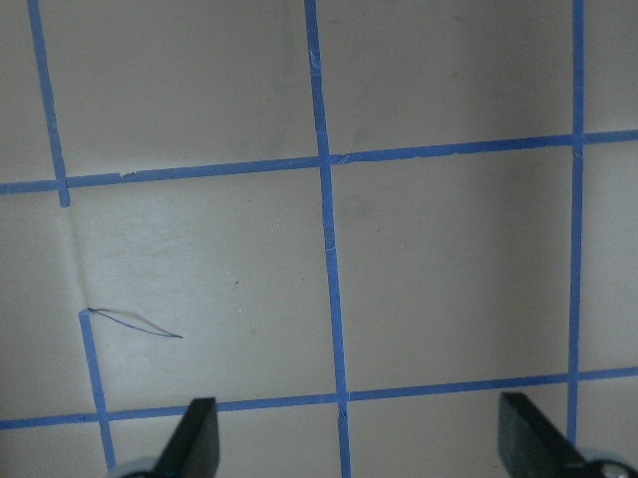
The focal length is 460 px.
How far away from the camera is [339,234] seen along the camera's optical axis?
1.456 feet

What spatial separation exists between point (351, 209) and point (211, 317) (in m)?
0.17

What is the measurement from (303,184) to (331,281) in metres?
0.10

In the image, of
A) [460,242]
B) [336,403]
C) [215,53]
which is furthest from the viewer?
[336,403]

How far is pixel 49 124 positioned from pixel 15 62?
60 mm

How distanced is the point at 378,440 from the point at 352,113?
33.3 centimetres

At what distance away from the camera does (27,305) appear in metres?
0.45

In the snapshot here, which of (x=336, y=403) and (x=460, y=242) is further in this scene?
(x=336, y=403)

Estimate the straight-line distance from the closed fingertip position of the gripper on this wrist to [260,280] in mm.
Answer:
299

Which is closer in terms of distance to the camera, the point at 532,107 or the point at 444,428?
the point at 532,107

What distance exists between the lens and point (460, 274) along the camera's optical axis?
453 millimetres

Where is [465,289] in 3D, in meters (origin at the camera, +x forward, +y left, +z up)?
(0.456, -0.141, -0.049)

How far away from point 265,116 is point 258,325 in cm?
20.1

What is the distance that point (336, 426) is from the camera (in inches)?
18.93

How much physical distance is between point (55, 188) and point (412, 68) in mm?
346

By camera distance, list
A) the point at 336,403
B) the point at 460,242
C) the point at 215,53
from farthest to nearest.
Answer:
the point at 336,403, the point at 460,242, the point at 215,53

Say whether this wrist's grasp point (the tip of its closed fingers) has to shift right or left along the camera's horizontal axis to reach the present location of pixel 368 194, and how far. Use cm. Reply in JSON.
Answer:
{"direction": "right", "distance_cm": 3.3}

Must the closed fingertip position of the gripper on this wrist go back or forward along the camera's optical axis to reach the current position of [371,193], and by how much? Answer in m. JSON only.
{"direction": "forward", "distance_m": 0.277}

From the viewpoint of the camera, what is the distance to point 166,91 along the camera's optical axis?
1.367 feet

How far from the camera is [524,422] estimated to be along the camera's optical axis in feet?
0.41

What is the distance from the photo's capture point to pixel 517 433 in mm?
131

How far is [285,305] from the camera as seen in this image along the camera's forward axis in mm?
456

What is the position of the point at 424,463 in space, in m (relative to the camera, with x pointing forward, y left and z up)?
(0.490, -0.109, -0.238)

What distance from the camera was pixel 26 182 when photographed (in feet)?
1.41

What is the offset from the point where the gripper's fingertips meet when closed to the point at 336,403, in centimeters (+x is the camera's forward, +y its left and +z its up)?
(31.6, -0.4, -11.2)

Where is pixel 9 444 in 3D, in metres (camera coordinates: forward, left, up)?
(0.477, 0.323, -0.214)

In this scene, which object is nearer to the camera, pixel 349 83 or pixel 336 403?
pixel 349 83
